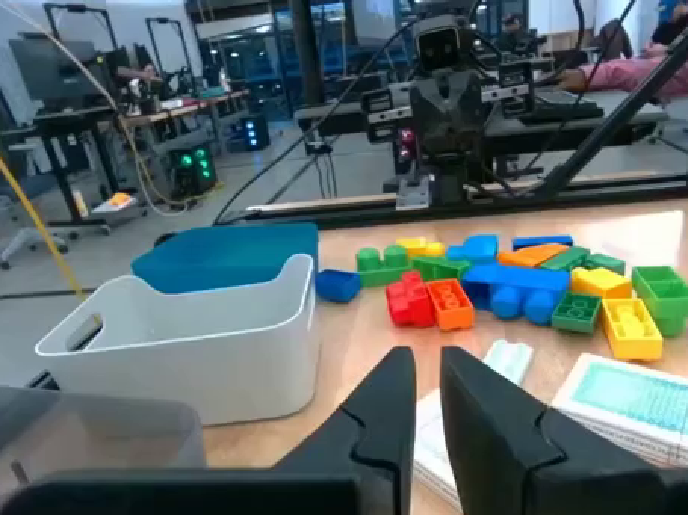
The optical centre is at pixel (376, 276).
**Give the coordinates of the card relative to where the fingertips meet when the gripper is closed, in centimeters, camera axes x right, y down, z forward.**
15.8, 5.9, 19.9

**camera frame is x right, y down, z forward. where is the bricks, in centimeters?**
14.0, 0.2, 46.4

